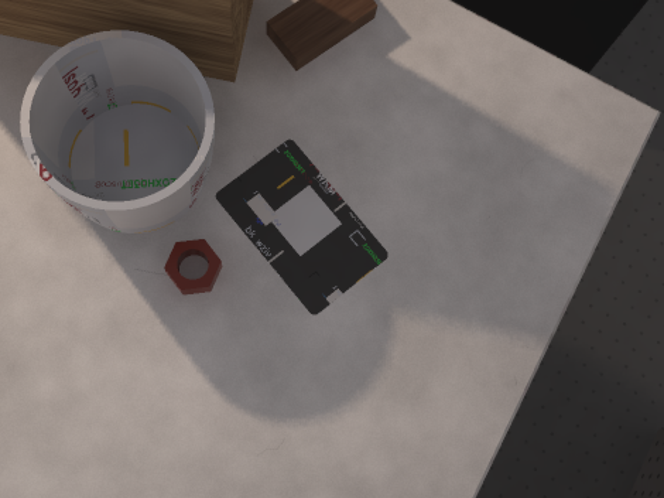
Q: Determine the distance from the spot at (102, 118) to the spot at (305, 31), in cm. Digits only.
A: 12.1
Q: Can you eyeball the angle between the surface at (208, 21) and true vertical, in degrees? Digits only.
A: 0
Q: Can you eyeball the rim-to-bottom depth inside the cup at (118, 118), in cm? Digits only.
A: 6.5
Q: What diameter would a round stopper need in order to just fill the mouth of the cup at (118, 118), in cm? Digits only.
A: 8.2
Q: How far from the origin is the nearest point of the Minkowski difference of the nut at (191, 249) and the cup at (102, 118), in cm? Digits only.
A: 1.1
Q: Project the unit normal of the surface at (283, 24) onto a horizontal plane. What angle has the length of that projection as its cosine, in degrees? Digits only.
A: 90
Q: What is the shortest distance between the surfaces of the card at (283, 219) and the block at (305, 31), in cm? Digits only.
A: 4.1
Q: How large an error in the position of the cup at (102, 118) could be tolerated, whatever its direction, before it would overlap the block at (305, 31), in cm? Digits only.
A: 6.3
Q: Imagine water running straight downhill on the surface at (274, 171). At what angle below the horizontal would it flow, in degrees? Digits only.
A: 0
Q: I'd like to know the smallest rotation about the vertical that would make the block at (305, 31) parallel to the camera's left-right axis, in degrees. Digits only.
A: 38
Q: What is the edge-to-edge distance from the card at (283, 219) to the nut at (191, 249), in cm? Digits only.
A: 2.0
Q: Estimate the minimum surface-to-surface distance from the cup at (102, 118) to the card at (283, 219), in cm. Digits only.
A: 0.8
